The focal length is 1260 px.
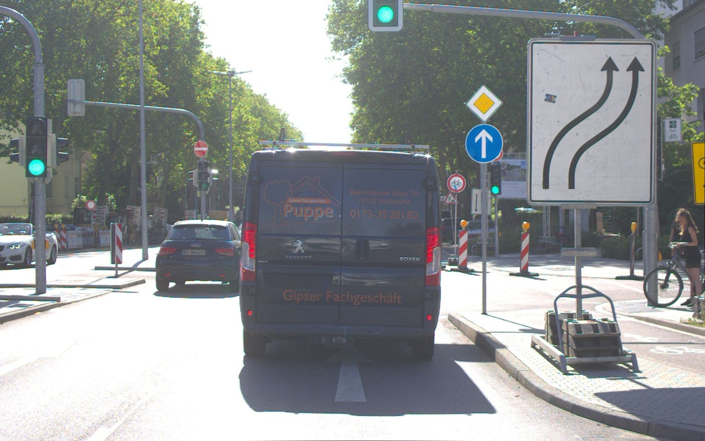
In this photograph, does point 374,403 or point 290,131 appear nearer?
point 374,403

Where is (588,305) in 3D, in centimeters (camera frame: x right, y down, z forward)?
(462, 172, 2440)

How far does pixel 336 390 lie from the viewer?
1093cm

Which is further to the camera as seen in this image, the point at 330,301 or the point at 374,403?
the point at 330,301

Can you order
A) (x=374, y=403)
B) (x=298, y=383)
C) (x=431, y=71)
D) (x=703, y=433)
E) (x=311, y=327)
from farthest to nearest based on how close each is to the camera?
(x=431, y=71) → (x=311, y=327) → (x=298, y=383) → (x=374, y=403) → (x=703, y=433)

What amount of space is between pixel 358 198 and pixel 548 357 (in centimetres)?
254

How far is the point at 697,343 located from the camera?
15.5 meters

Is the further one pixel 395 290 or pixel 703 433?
pixel 395 290

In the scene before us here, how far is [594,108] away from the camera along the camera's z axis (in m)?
12.2

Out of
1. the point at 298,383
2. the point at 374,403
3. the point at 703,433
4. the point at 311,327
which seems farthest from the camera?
the point at 311,327

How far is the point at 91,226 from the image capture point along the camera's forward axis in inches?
3138

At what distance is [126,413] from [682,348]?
7.83m

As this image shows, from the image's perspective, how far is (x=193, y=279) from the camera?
24289 mm

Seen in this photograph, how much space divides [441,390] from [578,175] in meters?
2.62

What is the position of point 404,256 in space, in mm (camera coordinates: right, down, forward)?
(524, 388, 12185)

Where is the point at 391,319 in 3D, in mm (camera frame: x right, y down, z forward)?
(401, 1002, 12235)

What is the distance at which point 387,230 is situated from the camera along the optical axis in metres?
12.2

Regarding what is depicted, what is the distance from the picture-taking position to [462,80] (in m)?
62.1

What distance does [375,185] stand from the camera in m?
12.2

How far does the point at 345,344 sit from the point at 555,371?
78.6 inches

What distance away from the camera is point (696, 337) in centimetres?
1674

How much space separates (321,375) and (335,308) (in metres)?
0.65

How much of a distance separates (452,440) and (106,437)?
2.33 m
